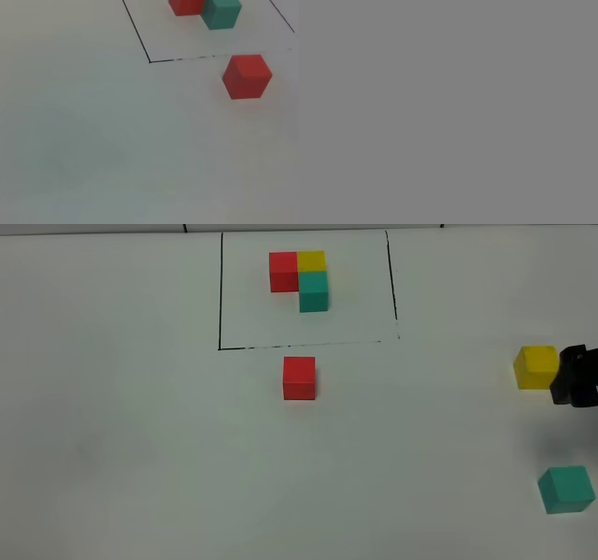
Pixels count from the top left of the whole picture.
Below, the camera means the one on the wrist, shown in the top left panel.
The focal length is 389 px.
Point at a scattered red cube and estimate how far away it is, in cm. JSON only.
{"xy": [247, 76], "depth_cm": 47.5}
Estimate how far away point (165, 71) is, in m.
0.528
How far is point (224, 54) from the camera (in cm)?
55.2
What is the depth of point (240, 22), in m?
0.598
